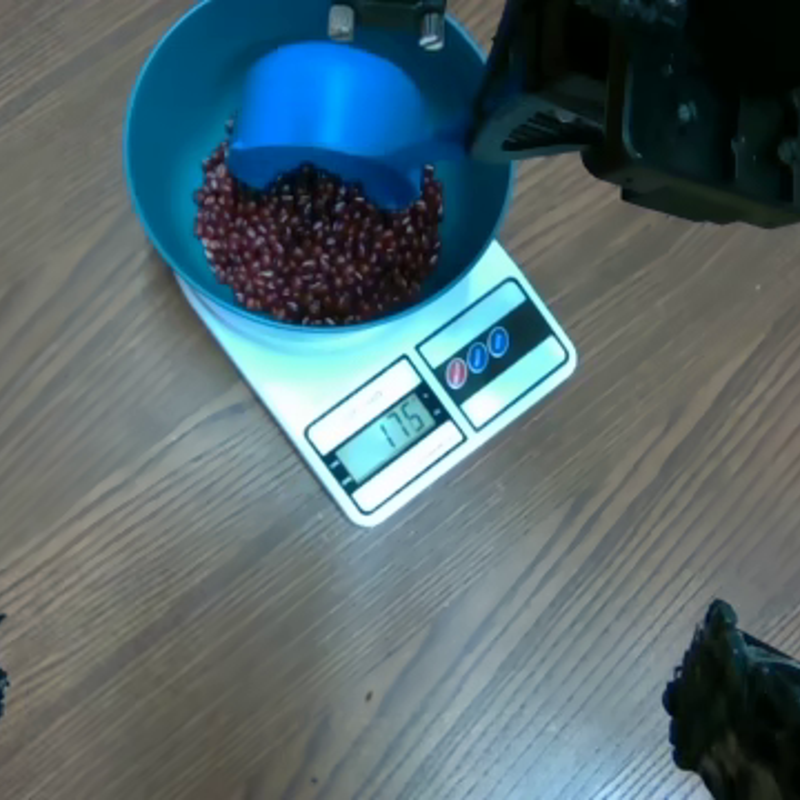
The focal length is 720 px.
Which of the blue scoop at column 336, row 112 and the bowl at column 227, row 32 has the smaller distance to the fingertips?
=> blue scoop
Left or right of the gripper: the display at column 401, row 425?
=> right
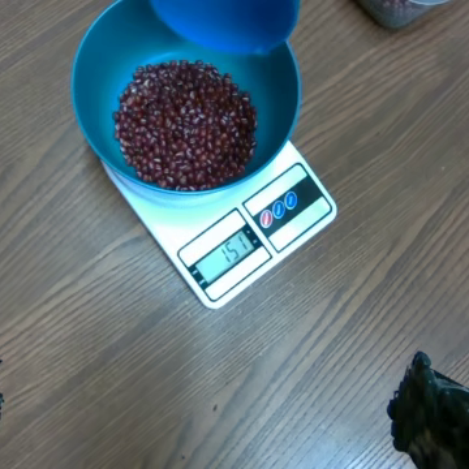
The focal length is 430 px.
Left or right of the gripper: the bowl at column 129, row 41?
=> left
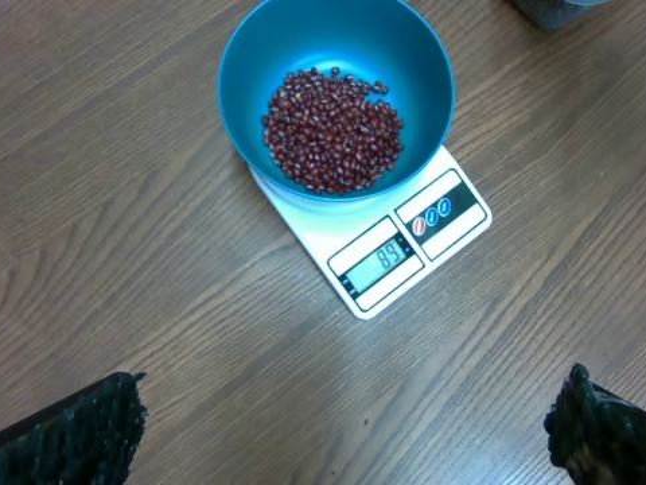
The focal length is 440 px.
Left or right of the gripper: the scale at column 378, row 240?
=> right
